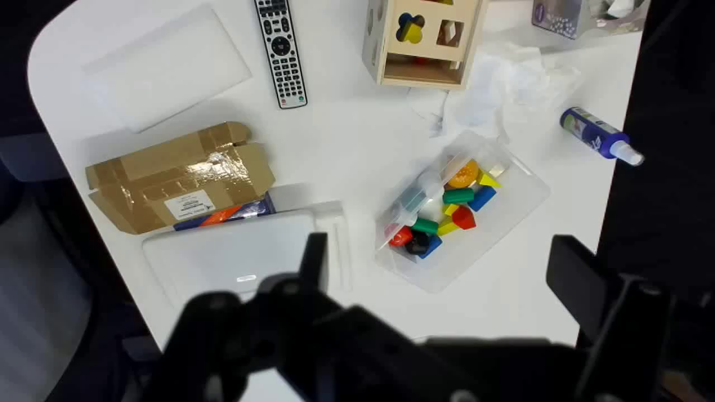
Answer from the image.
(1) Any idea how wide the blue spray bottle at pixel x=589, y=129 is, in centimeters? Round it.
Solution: About 5 centimeters
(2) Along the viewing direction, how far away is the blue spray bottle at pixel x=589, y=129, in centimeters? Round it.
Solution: About 76 centimeters
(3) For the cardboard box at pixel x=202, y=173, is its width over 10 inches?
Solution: No
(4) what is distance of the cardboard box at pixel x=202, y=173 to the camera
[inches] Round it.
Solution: About 28 inches
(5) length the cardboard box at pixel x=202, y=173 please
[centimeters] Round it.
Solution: About 30 centimeters
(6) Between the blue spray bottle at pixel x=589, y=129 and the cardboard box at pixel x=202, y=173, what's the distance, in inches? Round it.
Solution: About 28 inches
